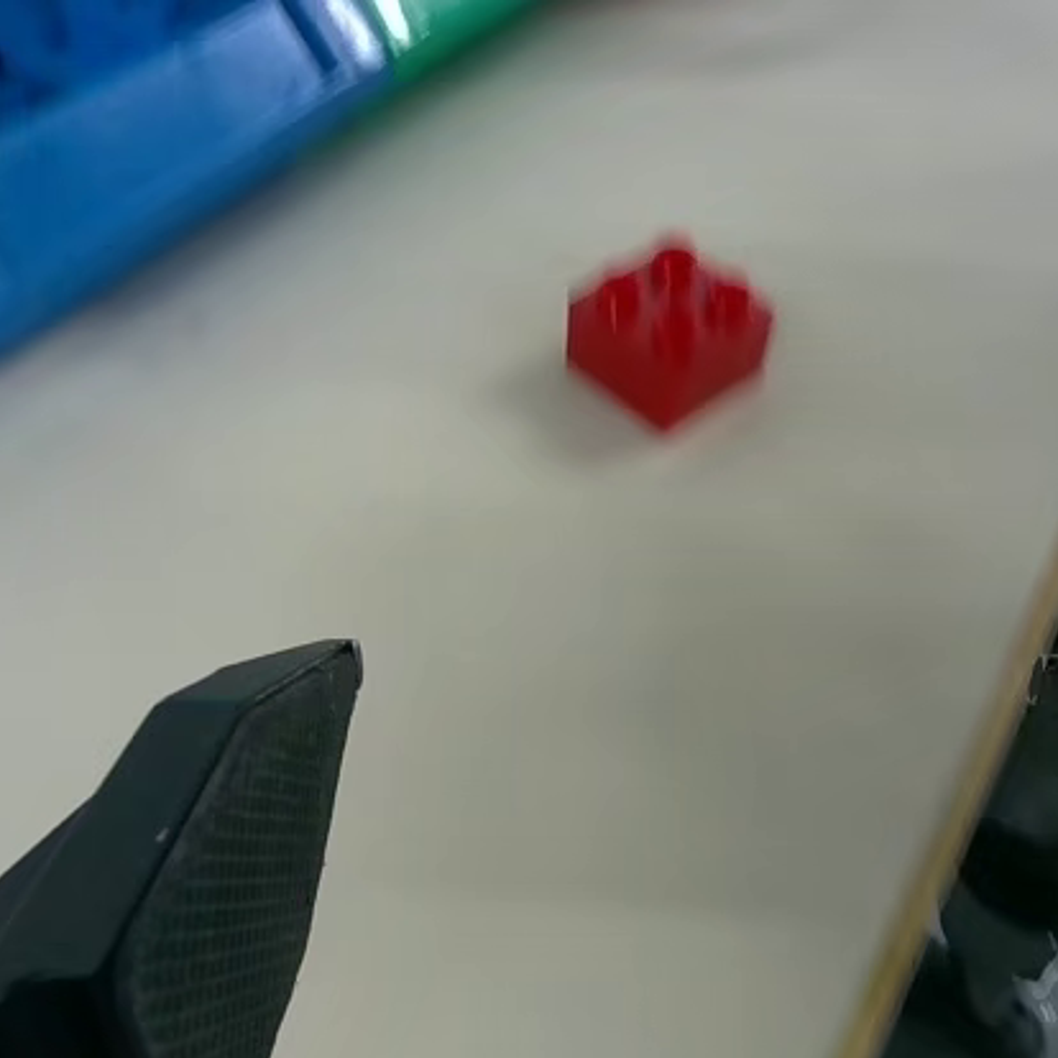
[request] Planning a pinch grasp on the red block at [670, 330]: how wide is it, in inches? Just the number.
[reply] 1.5
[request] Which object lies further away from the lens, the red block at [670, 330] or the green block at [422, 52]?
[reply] green block
